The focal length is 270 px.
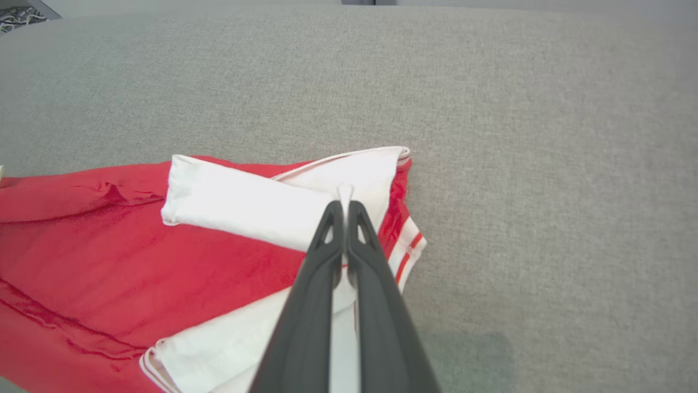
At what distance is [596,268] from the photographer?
152mm

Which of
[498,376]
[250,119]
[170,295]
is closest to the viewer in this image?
[498,376]

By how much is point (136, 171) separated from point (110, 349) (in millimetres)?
126

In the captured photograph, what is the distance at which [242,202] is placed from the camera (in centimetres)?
13.7

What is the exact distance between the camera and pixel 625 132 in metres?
0.17

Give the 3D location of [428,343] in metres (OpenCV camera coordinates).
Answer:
(0.047, 0.088, 0.154)

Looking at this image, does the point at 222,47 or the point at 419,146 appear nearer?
the point at 419,146

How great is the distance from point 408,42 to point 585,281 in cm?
21.7

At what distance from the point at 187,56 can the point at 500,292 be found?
0.34m

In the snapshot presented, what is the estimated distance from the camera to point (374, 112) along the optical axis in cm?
20.5

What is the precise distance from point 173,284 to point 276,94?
0.17 metres

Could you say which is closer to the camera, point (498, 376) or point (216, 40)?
point (498, 376)

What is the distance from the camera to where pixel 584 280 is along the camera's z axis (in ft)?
0.50

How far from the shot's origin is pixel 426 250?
16.8 centimetres

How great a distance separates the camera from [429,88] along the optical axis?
0.21 m

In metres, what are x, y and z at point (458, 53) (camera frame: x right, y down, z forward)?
(0.091, -0.116, 0.216)

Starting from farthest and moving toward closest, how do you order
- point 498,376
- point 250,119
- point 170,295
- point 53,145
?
1. point 53,145
2. point 250,119
3. point 170,295
4. point 498,376

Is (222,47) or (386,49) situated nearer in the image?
(386,49)

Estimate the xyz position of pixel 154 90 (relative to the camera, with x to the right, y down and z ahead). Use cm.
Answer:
(-18.8, -10.1, 25.4)

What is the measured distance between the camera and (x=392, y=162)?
15.8 cm

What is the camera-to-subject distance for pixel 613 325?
0.470ft

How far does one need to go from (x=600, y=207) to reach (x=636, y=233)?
25mm

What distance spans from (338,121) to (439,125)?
7.5 cm
